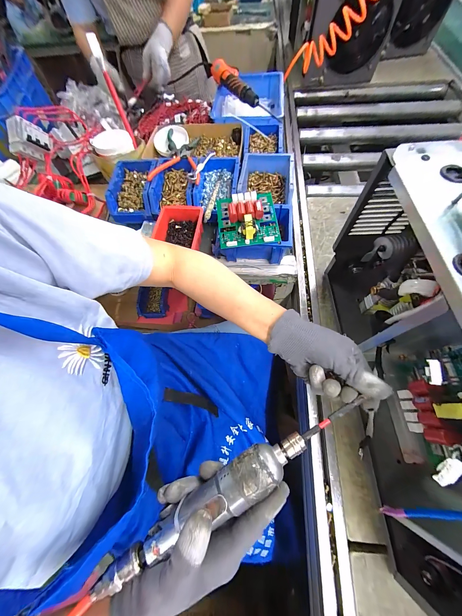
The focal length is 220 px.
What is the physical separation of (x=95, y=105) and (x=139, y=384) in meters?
0.945

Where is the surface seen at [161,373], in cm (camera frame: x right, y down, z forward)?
(-13.6, 12.9, 42.8)

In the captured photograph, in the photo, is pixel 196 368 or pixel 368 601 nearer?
pixel 368 601

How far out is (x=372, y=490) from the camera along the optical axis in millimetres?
328

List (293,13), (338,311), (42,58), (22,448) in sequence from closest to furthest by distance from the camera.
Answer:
(22,448)
(338,311)
(293,13)
(42,58)

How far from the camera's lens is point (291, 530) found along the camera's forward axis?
404mm

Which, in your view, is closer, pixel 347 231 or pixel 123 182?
pixel 347 231

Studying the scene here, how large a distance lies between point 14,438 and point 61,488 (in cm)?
5.7

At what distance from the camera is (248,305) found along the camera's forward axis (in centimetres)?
29.6

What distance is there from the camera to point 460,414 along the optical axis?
7.89 inches

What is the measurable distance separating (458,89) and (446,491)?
4.295 ft

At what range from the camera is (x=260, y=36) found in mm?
1087

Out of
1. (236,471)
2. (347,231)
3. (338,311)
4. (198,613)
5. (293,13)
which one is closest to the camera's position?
(236,471)

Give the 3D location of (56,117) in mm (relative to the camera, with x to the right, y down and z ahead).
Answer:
(-461, -504, 573)

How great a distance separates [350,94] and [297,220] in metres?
0.782

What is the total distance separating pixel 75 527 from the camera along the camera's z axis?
0.197 metres

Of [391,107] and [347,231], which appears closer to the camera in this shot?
[347,231]

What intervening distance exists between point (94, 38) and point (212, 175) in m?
0.392

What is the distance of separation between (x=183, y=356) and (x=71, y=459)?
31.9 centimetres

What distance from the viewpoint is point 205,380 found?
0.488 meters

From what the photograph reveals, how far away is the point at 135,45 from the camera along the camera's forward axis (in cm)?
74.3

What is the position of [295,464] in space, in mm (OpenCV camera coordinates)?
(134, 327, 454)

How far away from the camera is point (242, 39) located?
44.03 inches
